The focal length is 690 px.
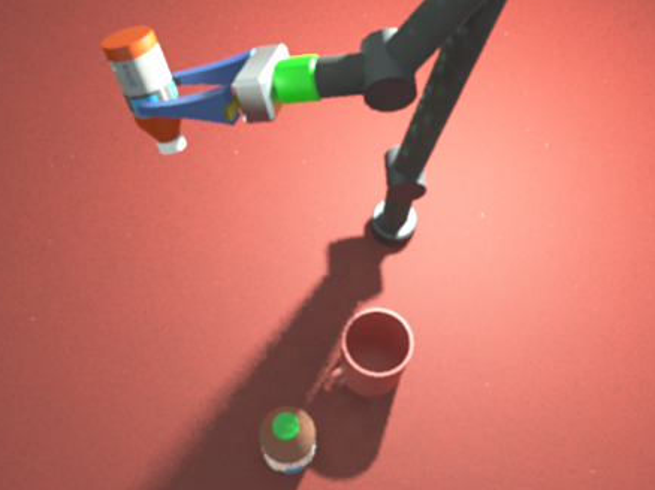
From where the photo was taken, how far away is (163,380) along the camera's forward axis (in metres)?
0.961

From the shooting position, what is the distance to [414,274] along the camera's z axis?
104.3 cm

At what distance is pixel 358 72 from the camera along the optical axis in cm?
67.8

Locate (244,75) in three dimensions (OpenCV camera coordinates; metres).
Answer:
(-0.081, -0.166, 0.696)

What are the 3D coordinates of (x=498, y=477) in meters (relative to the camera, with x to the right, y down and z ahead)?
(0.231, 0.314, 0.911)

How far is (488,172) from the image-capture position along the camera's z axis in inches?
44.40

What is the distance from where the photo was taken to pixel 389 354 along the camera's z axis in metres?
0.981

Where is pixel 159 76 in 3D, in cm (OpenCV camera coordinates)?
(-17.6, -17.6, 74.4)

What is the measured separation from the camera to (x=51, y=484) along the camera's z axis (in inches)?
35.25

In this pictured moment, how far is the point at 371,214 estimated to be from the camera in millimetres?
1052

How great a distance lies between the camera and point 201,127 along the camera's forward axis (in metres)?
1.151

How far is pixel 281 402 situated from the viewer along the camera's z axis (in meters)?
0.951
